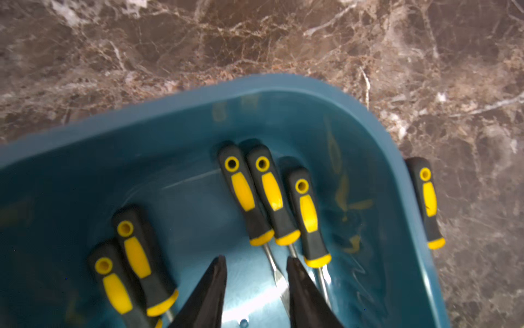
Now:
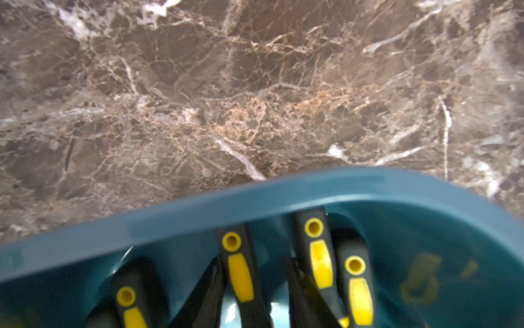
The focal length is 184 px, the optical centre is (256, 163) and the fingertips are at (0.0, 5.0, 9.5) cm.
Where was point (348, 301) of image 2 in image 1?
[299, 214]
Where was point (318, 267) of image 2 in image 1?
[270, 193]
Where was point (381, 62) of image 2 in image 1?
[317, 42]
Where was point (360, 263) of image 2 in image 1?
[305, 184]
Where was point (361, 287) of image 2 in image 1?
[308, 202]
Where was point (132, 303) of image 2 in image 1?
[131, 233]
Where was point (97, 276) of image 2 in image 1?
[99, 219]
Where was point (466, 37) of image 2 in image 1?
[375, 24]
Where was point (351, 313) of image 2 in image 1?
[302, 223]
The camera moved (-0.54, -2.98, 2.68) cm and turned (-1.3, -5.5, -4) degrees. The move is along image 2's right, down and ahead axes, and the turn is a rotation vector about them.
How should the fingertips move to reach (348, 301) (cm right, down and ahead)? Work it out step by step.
In image 1: (299, 214)
Lens distortion: small
Corrected for the turn = (299, 214) rotated by (1.3, 5.5, 4) degrees = (314, 214)
Parallax in y = 214 - 301 = -87 px
Pixels from centre = 214 - 163 = 51 px
Depth = (focal length × move down - pixels from centre × move ahead) / parallax = (184 × (-2.98) - 51 × 2.68) / (-87) = (-548.32 - 136.68) / (-87) = -685 / (-87) = 7.9 cm
Right of the camera ≈ 4.0 cm
Down from the camera ≈ 5.5 cm
Offset = (right, down, depth) - fingertips = (4.0, 5.5, 7.9) - (0.0, 5.0, 9.5) = (4.0, 0.5, -1.6) cm
Is that point where the fingertips would close? maybe
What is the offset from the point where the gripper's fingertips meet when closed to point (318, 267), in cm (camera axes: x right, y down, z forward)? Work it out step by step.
In image 1: (270, 193)
Lens distortion: small
Corrected for the turn = (270, 193) rotated by (1.3, 5.5, 4) degrees = (286, 191)
Parallax in y = 191 - 267 = -76 px
Pixels from centre = 191 - 163 = 28 px
Depth = (focal length × move down - pixels from centre × move ahead) / parallax = (184 × (-2.98) - 28 × 2.68) / (-76) = (-548.32 - 75.04) / (-76) = -623.36 / (-76) = 8.2 cm
Right of the camera ≈ 2.8 cm
Down from the camera ≈ 4.4 cm
Offset = (right, down, depth) - fingertips = (2.8, 4.4, 8.2) - (0.0, 5.0, 9.5) = (2.8, -0.6, -1.3) cm
Is that point where the fingertips would close? maybe
